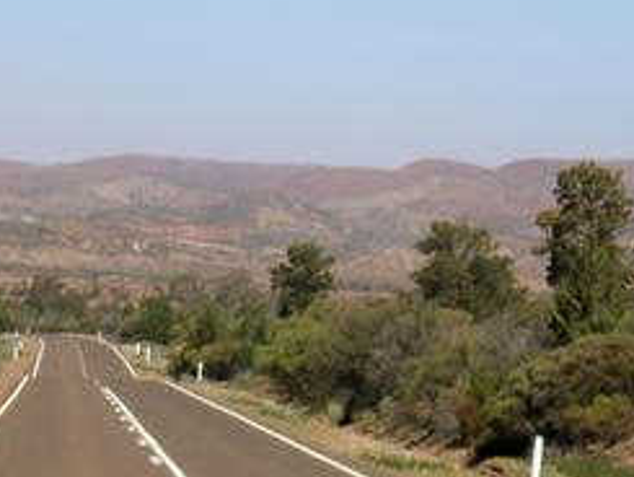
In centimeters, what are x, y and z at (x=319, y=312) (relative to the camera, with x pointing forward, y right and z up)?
(7178, 9, -334)

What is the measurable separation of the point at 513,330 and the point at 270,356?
68.0 feet

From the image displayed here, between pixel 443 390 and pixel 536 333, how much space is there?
7523 mm

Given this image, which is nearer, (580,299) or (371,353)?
(580,299)

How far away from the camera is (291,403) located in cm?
6575

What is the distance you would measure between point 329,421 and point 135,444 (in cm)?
2557

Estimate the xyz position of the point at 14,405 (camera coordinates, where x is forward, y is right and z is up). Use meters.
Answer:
(45.57, -8.84, -4.90)

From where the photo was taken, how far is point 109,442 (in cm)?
3139

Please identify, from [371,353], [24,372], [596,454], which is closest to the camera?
[596,454]

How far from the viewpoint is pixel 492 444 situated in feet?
130

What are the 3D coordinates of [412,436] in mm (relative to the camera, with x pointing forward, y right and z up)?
(47125, 2783, -5826)

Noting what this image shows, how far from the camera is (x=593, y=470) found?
1269 inches

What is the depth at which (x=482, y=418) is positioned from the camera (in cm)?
4036

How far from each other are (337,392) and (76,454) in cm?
3347

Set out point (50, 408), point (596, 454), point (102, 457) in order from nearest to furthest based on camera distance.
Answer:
point (102, 457)
point (596, 454)
point (50, 408)

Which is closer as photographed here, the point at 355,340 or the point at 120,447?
the point at 120,447

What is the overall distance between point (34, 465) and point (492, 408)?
16.5 metres

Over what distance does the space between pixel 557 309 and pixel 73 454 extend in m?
23.2

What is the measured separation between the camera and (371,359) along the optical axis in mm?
57294

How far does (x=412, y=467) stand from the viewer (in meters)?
29.1

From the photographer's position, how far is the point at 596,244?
1925 inches

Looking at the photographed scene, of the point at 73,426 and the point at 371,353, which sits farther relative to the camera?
the point at 371,353

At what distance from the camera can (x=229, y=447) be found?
31.5 meters
